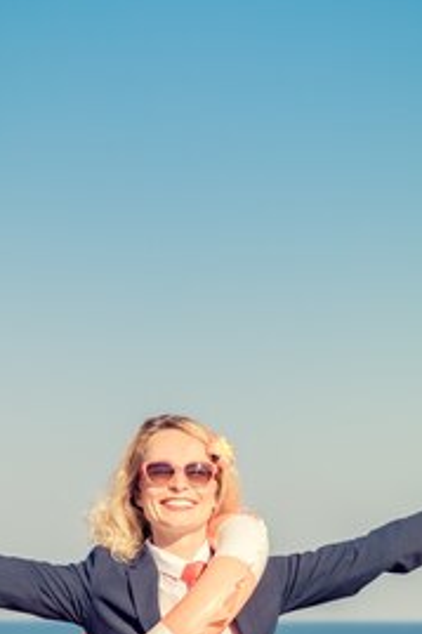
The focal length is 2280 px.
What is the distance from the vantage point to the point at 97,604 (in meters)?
5.46

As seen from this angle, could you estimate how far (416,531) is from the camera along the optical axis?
18.0ft

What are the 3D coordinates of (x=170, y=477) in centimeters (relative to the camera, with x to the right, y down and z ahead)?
(-10, 38, 544)

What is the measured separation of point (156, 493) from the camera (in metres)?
5.44

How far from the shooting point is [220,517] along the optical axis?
558 centimetres

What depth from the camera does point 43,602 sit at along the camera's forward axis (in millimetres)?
5406

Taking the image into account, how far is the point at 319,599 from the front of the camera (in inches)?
219

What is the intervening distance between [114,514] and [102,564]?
15cm

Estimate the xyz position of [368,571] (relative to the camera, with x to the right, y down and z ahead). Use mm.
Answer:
(379, 610, 5444)

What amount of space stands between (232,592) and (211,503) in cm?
38

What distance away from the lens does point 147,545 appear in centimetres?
553

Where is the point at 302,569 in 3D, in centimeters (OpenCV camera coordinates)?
(22, 61, 547)

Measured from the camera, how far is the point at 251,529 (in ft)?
17.6

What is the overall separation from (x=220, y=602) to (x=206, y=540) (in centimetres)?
39

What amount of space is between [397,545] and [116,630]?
704mm

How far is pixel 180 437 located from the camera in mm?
5473
